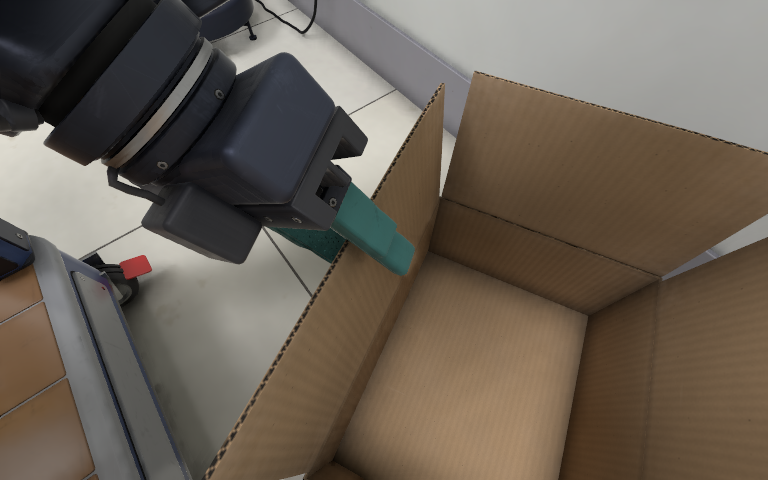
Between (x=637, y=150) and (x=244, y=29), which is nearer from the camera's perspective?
(x=637, y=150)

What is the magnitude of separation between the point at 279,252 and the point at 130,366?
0.23 metres

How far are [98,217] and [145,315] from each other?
214mm

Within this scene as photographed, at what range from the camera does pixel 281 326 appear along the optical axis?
46.7cm

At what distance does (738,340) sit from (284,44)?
901 mm

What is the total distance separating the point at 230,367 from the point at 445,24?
23.08 inches

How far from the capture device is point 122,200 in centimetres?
57.3

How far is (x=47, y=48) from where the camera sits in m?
0.09

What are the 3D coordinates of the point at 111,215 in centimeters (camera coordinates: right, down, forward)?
(-45.5, -4.1, 55.8)

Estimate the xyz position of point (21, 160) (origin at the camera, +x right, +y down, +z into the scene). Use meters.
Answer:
(-0.670, -0.147, 0.618)

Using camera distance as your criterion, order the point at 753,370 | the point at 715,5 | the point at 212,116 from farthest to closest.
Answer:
the point at 715,5
the point at 753,370
the point at 212,116

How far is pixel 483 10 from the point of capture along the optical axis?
1.475 feet

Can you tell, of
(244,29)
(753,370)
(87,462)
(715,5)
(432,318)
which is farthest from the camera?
(244,29)

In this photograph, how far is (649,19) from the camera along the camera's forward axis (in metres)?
0.32

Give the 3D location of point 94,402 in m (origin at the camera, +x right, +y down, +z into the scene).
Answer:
(-0.242, 0.136, 0.279)

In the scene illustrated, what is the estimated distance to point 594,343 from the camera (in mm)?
419

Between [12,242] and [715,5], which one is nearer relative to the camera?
[715,5]

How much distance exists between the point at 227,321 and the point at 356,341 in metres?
0.28

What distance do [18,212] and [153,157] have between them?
0.70m

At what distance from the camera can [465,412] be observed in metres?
0.41

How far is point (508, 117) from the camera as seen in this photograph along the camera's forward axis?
0.919 feet

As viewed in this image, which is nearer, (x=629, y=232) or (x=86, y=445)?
(x=86, y=445)

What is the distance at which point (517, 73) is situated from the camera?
0.46m
